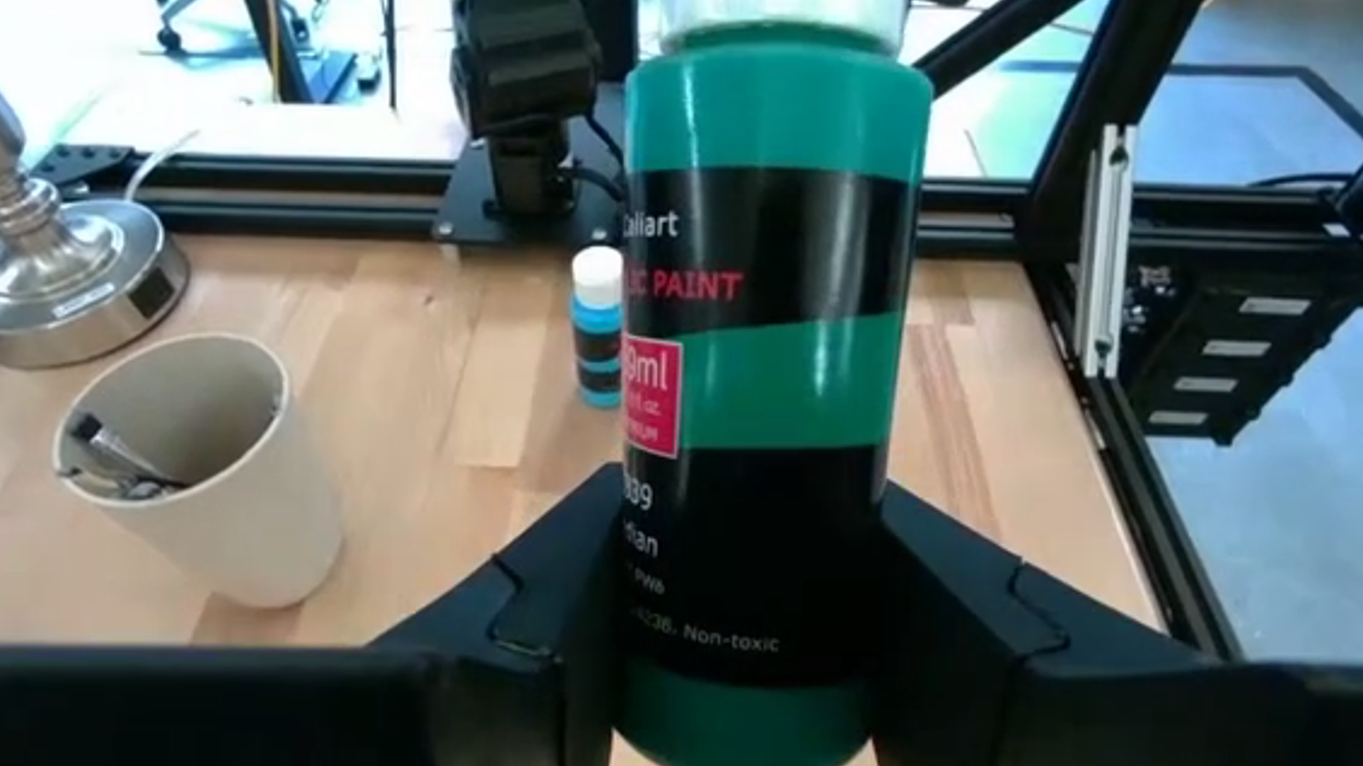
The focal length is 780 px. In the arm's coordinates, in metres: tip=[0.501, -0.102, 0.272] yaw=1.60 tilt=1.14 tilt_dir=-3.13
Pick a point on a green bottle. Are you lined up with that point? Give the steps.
Green bottle: pixel (764, 378)
Going straight down, the gripper lands at: (727, 496)
Offset right in the image ≈ 0.000 m
Offset up in the image ≈ -0.011 m (measured parallel to the ground, though from here the point appears above the landing spot)
Image right, in the arm's axes = (cos(yaw), sin(yaw)) = (cos(1.60), sin(1.60)) = (-0.029, 1.000)
Image up, in the arm's axes = (-sin(yaw), cos(yaw)) = (-1.000, -0.029)
Move = offset right · image right + offset up · image up = 0.000 · (-0.029, 1.000) + (-0.011) · (-1.000, -0.029) = (0.011, 0.000) m
Target = tip + move = (0.501, -0.102) + (0.011, 0.000) = (0.512, -0.102) m
Distance to move = √(0.011² + 0.000²) = 0.011 m
Lined up (within 0.02 m)? 0.011 < 0.02, so yes
